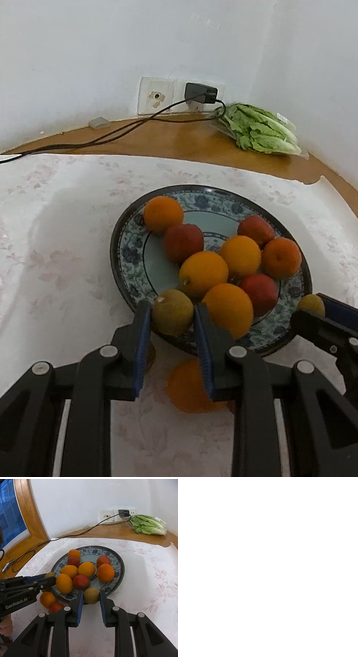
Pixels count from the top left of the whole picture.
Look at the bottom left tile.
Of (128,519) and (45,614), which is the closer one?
(45,614)

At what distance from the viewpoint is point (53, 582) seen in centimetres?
15.0

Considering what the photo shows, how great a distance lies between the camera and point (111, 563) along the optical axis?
197 millimetres

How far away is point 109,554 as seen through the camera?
213mm

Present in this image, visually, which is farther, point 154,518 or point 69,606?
point 154,518

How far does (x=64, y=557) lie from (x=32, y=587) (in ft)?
0.503

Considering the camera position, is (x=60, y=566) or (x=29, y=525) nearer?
(x=60, y=566)

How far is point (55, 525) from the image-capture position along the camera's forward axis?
1.364ft

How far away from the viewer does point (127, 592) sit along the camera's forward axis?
14.3cm

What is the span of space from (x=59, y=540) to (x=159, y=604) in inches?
18.03

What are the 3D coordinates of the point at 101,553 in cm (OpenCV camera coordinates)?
(3.4, -4.0, 22.9)

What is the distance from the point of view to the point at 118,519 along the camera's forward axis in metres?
0.445

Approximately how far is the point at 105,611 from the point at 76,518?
48.4 centimetres

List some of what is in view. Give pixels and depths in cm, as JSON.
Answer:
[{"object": "bagged lettuce", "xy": [148, 524], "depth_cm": 28.1}, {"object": "red fruit", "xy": [55, 607], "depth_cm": 12.1}, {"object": "blue-patterned plate", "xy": [117, 562], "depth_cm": 18.5}]

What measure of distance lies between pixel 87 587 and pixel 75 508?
0.438 metres

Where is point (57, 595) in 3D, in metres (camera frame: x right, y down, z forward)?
(-0.062, 0.053, 0.152)

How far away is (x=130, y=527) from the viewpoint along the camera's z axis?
1.225 feet

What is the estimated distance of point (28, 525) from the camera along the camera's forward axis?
0.350m
